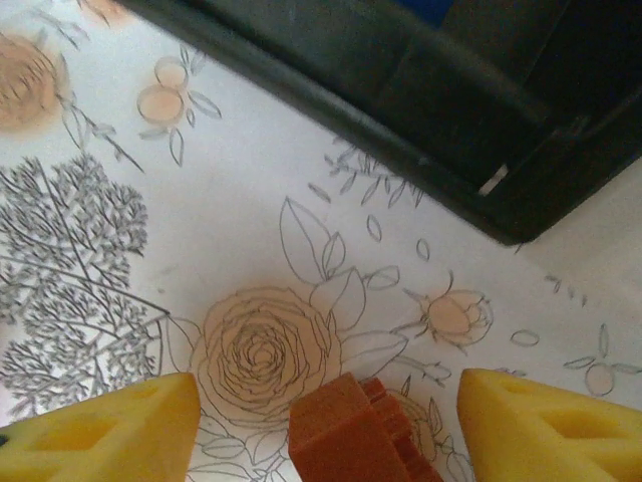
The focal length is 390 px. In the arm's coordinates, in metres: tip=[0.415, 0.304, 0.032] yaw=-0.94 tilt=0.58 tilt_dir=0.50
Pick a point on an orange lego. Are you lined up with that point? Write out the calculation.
Orange lego: pixel (351, 431)
Where the gripper would land: (328, 390)
Gap right in the image ≈ 0.004 m
Gap up in the image ≈ -0.005 m
Image right, in the arm's axes = (cos(yaw), sin(yaw)) = (cos(-0.94), sin(-0.94)) = (0.590, -0.808)
Image up, in the arm's axes = (-sin(yaw), cos(yaw)) = (0.808, 0.590)
Move = gap right × image right + gap up × image up = 0.004 × (0.590, -0.808) + (-0.005) × (0.808, 0.590) = (-0.002, -0.006) m
Goal = tip + move = (0.415, 0.304) + (-0.002, -0.006) = (0.413, 0.298) m
Distance to move = √((-0.002)² + (-0.006)²) = 0.006 m
Lined up (within 0.02 m)? 0.006 < 0.02, so yes
